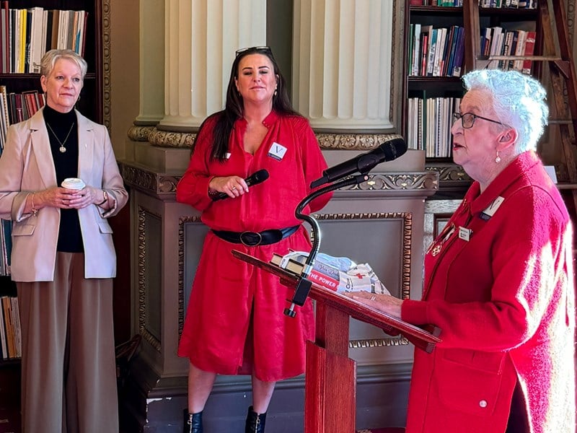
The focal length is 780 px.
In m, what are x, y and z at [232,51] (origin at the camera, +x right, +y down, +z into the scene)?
(-0.24, -0.72, 3.43)

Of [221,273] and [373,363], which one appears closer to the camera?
[221,273]

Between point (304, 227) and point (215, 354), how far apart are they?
2.01 ft

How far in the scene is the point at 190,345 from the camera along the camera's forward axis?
3146mm

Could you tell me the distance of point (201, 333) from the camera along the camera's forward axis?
3074 mm

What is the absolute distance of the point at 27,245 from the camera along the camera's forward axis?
2957 millimetres

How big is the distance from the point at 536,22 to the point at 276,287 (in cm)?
252

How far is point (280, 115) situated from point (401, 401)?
1524 mm

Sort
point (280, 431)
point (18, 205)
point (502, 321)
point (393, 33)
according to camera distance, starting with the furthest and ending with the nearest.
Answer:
1. point (393, 33)
2. point (280, 431)
3. point (18, 205)
4. point (502, 321)

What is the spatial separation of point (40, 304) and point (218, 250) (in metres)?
0.72

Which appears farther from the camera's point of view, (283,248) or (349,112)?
(349,112)

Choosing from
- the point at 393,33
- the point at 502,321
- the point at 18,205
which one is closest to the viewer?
the point at 502,321

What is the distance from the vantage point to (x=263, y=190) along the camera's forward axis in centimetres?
299

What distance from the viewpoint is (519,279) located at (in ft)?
5.82

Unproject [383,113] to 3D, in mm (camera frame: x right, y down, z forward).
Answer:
(447, -485, 3691)

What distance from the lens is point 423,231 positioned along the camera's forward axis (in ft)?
12.3

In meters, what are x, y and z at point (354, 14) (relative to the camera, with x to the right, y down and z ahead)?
(0.30, -0.92, 3.56)

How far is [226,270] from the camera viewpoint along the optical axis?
3049 mm

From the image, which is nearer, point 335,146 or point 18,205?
point 18,205

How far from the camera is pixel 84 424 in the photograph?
10.3 ft

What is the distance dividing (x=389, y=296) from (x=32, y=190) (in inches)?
65.1

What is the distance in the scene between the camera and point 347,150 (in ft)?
11.7

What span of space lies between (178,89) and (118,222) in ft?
3.05
